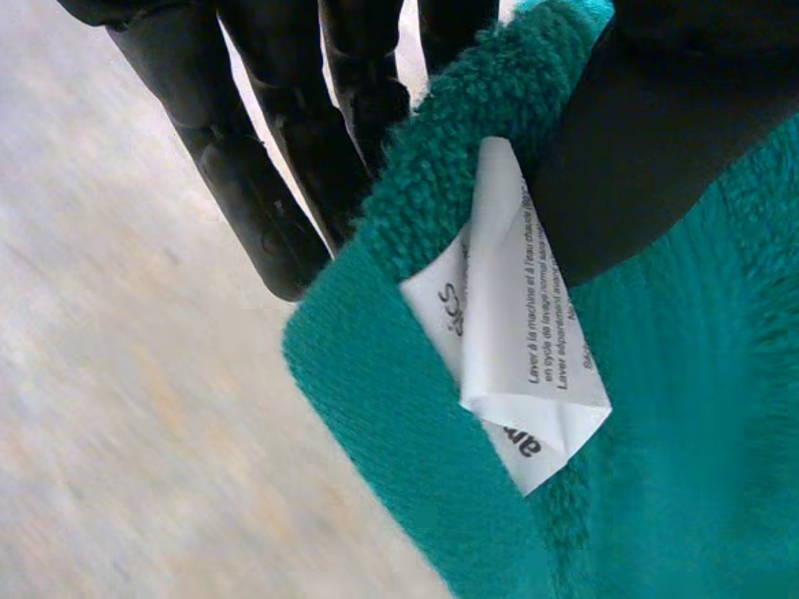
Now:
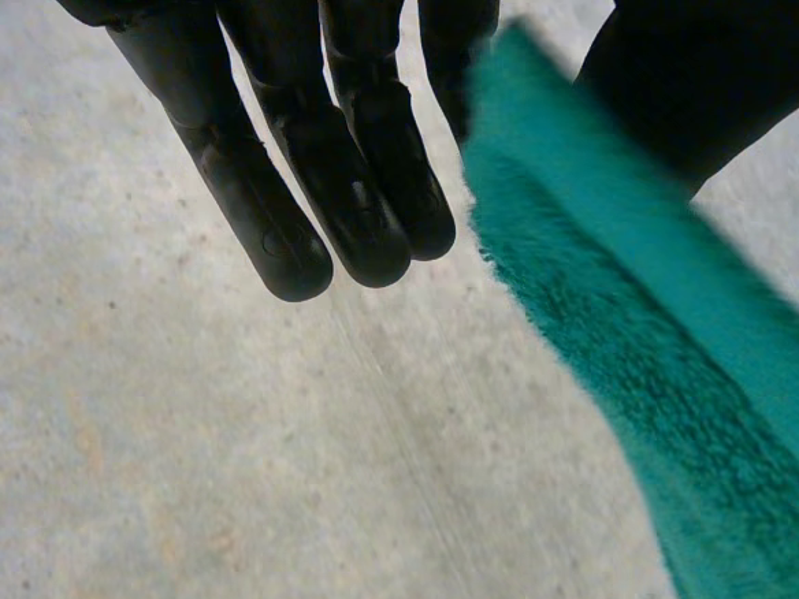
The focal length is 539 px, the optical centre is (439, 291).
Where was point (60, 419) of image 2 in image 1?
[135, 383]
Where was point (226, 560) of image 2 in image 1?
[334, 522]
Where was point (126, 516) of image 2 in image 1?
[216, 482]
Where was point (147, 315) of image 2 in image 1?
[211, 263]
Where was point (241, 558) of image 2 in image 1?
[351, 519]
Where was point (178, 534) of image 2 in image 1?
[275, 497]
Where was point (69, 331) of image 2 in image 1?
[133, 291]
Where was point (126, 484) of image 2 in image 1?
[211, 447]
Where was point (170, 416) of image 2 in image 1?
[249, 367]
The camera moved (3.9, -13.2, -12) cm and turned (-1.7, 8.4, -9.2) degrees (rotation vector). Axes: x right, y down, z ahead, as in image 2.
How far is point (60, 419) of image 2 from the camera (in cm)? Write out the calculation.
In image 1: (135, 383)
Lens distortion: small
Without the rotation = (135, 383) rotated by (1.7, -8.4, 9.2) degrees = (11, 314)
Parallax in y = 314 − 419 = -105 px
Pixels from centre = 314 − 291 = 23 px
Depth = (focal length × move down − pixels from centre × move ahead) ÷ parallax = (539 × (-13.2) − 23 × (-12)) ÷ (-105) = (-7114.8 − (-276)) ÷ (-105) = -6838.8 ÷ (-105) = 65.1 cm
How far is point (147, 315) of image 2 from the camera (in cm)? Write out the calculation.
In image 1: (211, 263)
Lens distortion: small
Without the rotation = (211, 263) rotated by (1.7, -8.4, 9.2) degrees = (120, 198)
Parallax in y = 198 − 315 = -117 px
Pixels from centre = 198 − 291 = -93 px
Depth = (focal length × move down − pixels from centre × move ahead) ÷ parallax = (539 × (-13.2) − (-93) × (-12)) ÷ (-117) = (-7114.8 − 1116) ÷ (-117) = -8230.8 ÷ (-117) = 70.3 cm
